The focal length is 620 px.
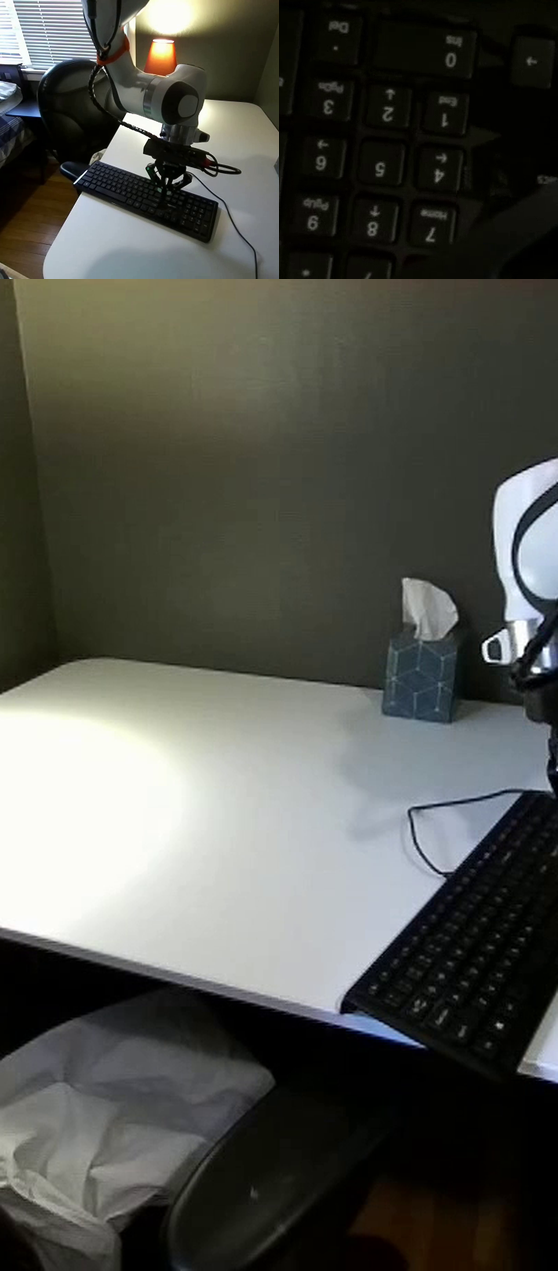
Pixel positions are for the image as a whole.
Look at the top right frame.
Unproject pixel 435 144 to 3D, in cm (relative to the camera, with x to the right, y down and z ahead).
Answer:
(0.6, 0.2, 21.2)

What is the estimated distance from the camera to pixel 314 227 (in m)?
0.220

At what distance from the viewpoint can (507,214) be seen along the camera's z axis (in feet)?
0.370

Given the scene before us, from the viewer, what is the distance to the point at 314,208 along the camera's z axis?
0.719 feet

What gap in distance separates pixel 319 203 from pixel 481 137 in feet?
0.185

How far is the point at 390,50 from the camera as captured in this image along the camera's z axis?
211 mm

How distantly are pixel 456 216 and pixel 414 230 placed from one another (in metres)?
0.014

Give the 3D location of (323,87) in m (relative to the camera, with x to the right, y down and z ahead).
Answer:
(-0.030, -0.018, 0.215)

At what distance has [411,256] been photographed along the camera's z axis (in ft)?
0.711

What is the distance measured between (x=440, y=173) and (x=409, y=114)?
0.073 feet

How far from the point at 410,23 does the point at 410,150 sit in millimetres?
42

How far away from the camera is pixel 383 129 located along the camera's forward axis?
215 mm

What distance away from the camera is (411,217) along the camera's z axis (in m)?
0.214

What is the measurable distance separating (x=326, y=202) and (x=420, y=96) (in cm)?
4.5

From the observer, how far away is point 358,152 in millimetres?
217

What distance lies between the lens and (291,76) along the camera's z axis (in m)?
0.217

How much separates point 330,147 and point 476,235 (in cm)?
11.5

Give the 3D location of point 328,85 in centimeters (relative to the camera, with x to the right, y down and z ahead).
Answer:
(-2.8, -1.8, 21.5)
